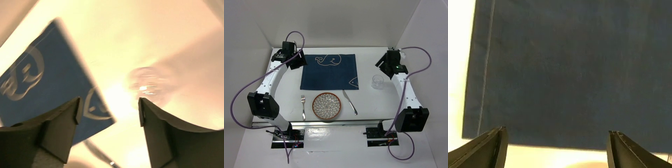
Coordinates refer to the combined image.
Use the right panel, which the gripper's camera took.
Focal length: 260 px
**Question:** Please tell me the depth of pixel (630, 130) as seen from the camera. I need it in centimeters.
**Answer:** 39.9 centimeters

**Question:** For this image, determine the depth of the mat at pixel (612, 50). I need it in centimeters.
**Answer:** 37.4 centimeters

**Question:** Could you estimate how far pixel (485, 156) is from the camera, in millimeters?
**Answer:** 119 millimeters

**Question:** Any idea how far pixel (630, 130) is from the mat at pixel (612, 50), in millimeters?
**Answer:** 126 millimeters

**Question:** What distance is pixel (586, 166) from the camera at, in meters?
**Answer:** 0.388 meters

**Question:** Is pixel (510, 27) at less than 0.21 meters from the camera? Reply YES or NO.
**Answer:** NO

